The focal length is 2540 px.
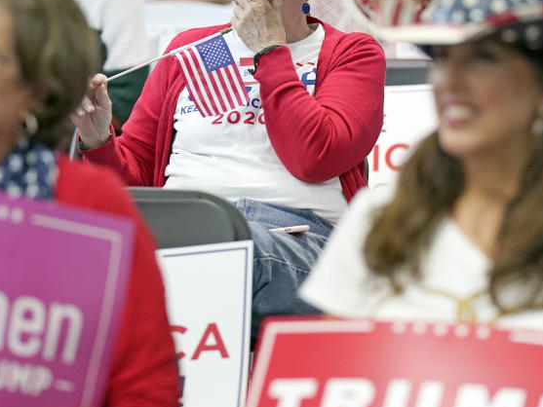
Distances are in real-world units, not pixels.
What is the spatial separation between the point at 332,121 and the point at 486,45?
265 cm

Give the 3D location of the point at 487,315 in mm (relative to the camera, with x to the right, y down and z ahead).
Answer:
(314, 163, 3685)

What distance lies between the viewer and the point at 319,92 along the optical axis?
6.64m

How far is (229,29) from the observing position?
6.95 metres

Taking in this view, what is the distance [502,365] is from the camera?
11.5ft

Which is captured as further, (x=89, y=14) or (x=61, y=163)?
(x=89, y=14)

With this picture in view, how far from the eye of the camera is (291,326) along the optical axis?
361 cm

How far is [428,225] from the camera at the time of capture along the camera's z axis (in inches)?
150

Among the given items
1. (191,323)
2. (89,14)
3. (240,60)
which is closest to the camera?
(191,323)

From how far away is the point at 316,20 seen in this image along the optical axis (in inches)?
278

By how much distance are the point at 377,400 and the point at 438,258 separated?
32 centimetres

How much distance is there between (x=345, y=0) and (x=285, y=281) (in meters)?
3.50

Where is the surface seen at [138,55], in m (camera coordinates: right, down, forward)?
(-0.52, -0.58, 9.91)

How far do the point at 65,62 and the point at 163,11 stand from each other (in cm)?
712

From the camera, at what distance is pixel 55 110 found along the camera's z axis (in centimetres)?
393

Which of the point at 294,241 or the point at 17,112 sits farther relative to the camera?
the point at 294,241

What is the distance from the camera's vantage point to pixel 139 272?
3.77 metres

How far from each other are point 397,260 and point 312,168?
2580mm

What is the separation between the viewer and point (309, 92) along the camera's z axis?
21.9 ft

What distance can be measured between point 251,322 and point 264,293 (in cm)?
24

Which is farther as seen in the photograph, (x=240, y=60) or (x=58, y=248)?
(x=240, y=60)

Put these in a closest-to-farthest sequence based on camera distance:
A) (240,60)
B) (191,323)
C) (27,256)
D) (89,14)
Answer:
1. (27,256)
2. (191,323)
3. (240,60)
4. (89,14)

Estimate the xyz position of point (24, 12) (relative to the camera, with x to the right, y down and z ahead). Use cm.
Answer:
(-37, -29, 380)
